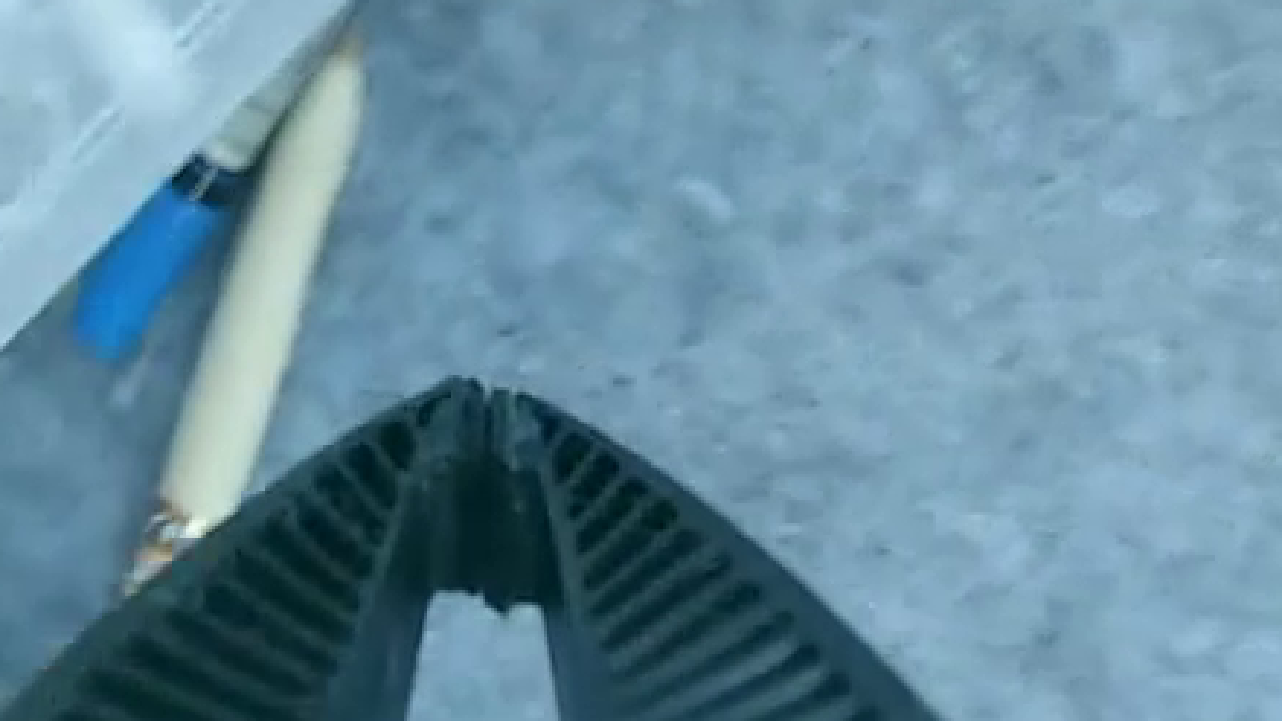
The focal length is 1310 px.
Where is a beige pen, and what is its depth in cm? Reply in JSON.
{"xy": [242, 356], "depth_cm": 17.4}
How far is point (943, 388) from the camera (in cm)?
18.6
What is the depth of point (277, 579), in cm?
9.6
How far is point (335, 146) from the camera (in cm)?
17.7
